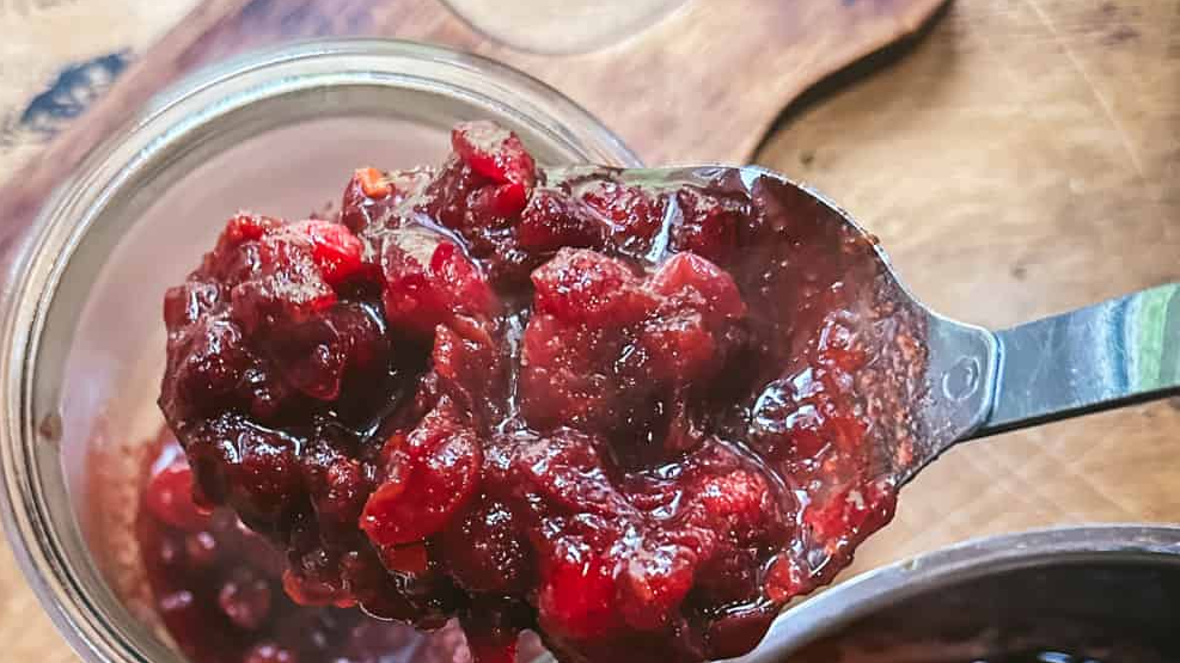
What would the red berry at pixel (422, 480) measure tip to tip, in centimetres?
about 1.6 cm
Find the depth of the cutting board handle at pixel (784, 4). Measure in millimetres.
about 333 mm
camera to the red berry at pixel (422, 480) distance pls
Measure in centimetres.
about 24.6 cm
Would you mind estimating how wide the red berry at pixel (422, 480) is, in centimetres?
about 1.1 cm
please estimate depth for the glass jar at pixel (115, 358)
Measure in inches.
about 12.8 in
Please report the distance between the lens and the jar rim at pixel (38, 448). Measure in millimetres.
about 309 mm
